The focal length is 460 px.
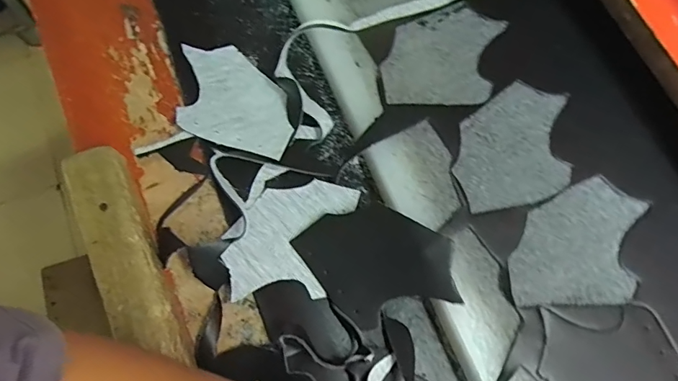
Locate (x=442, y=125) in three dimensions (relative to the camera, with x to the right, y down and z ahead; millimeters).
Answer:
(94, -58, 418)

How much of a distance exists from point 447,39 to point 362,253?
0.225 m

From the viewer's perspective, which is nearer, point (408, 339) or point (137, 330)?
point (137, 330)

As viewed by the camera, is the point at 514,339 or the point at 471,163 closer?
the point at 514,339

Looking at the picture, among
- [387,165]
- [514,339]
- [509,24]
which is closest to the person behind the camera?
[514,339]

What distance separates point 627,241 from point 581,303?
0.071 metres

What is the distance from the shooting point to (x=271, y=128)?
43.6 centimetres

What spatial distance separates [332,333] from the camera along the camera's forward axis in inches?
15.21

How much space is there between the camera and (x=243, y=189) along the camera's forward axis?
40.9cm

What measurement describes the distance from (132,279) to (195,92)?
18.5 cm

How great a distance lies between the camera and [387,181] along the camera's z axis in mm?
402

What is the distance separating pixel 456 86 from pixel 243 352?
30.1 cm

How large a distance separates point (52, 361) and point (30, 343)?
0.013m

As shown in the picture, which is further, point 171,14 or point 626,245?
point 171,14

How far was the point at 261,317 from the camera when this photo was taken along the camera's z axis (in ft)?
1.220

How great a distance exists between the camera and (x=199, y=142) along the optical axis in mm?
412

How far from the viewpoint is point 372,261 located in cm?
39.1

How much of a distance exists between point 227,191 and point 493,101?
255 mm

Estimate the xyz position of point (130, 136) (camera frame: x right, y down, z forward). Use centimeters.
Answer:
(-18.6, -4.8, 41.1)

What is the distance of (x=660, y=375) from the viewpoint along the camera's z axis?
35.9 cm

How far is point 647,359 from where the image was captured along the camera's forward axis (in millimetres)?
363

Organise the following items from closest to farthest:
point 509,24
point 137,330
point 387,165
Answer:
point 137,330 < point 387,165 < point 509,24

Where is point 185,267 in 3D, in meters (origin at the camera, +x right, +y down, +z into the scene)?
(-0.127, 0.064, 0.381)
